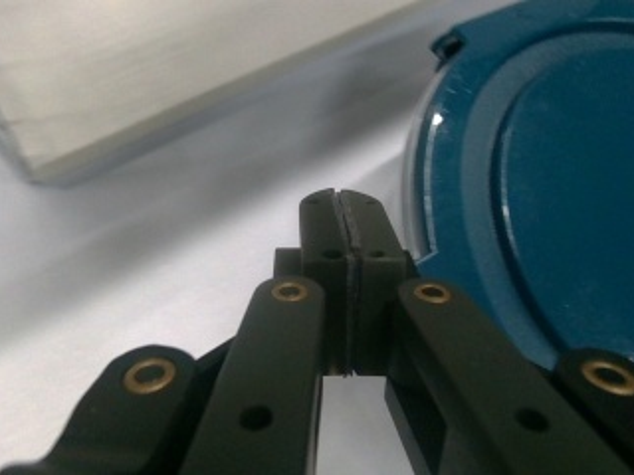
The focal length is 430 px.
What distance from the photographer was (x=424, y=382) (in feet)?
0.215

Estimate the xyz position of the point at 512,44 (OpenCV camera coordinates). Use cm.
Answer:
(5.8, -5.7, 12.8)

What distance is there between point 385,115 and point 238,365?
15.3cm

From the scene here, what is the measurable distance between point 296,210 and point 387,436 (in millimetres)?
88

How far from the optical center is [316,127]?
0.595 feet

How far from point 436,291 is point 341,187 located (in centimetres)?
10.0

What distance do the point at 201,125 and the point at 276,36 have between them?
0.048 metres

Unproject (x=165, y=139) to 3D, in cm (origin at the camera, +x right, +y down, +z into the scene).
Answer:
(-5.9, -3.8, 16.7)

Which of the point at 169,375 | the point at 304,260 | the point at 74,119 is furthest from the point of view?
the point at 74,119

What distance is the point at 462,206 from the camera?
10.4cm

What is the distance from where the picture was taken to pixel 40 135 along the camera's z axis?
14.3 centimetres

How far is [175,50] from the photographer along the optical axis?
16.3 cm

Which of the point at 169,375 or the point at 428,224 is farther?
the point at 428,224

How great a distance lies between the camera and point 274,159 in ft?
0.568

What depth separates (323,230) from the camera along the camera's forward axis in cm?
9.7

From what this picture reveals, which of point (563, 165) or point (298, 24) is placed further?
point (298, 24)

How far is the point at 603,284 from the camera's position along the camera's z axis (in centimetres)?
12.1

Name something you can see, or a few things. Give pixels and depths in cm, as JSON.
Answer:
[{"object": "teal lid", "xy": [601, 198], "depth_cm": 12.8}]
